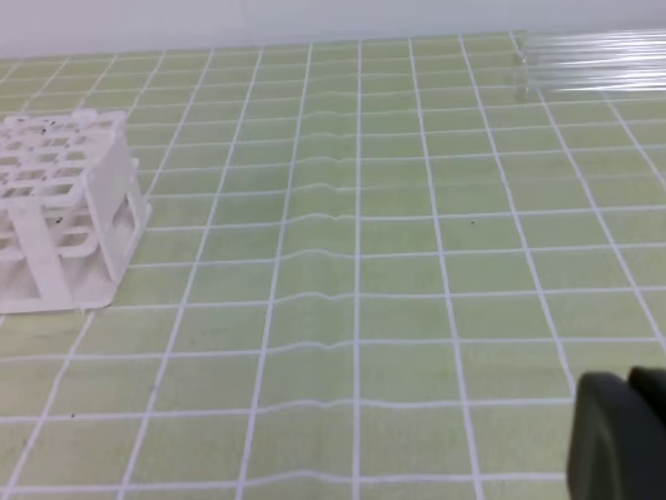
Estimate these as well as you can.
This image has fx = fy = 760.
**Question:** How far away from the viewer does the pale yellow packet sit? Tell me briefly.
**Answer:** I can't find the pale yellow packet in this picture.

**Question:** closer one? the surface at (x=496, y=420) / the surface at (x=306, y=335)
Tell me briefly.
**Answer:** Should be the surface at (x=496, y=420).

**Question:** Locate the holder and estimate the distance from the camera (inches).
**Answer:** (x=35, y=217), 14.3 inches

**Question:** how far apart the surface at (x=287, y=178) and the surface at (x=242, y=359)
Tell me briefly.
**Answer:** I'd say 6.9 inches.

